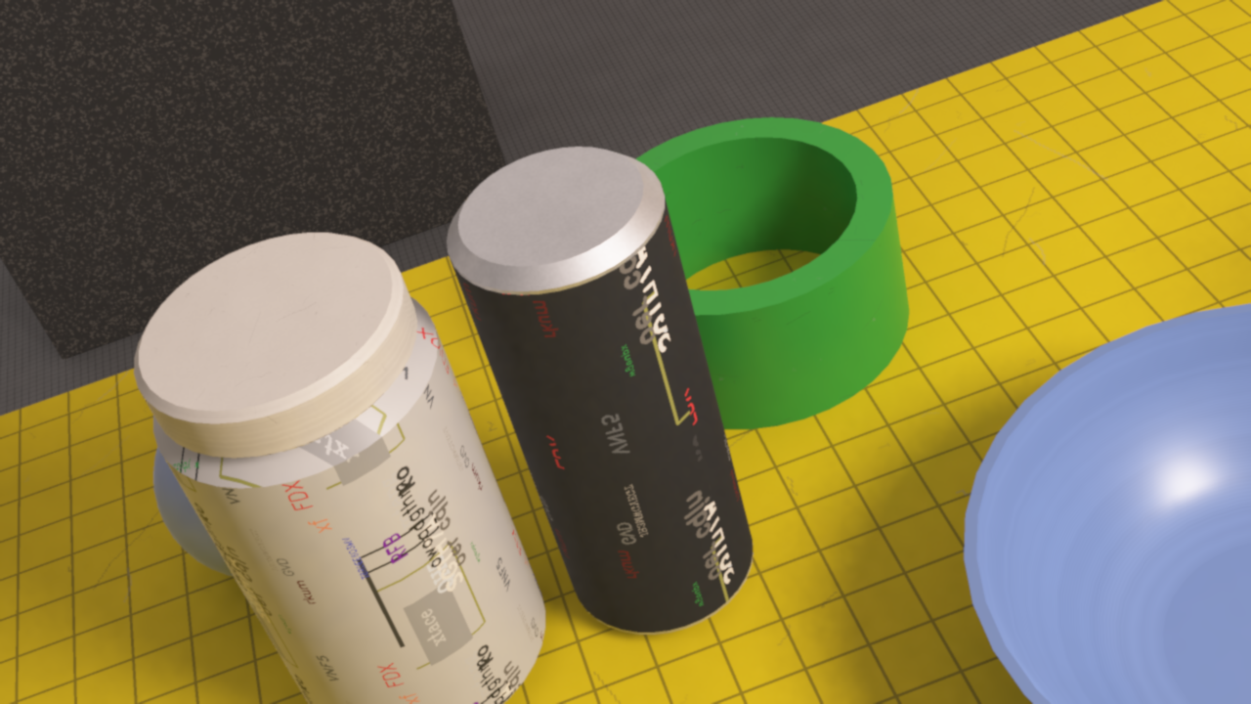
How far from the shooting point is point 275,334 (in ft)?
1.238

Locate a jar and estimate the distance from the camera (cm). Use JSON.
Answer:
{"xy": [342, 474], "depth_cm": 37.2}

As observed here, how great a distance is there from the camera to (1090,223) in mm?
542

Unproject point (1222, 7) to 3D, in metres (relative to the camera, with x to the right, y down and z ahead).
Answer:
(0.225, -0.130, 0.615)

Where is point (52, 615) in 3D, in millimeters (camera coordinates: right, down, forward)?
(-180, 83, 513)

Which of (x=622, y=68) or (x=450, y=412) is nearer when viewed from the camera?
(x=450, y=412)

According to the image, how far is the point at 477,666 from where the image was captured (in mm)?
428

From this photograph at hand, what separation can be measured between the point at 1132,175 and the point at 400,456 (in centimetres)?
29.7

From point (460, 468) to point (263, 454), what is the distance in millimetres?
54

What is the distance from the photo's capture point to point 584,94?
6.474 feet

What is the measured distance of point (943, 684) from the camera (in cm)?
42.2

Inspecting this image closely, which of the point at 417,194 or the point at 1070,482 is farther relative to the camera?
the point at 417,194

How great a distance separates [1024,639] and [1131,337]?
94 mm

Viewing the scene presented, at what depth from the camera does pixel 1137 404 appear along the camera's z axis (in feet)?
1.435

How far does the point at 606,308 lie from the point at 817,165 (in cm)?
17.8

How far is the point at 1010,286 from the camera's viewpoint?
0.528 m

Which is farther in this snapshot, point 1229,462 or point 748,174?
point 748,174

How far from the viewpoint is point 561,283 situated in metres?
0.367
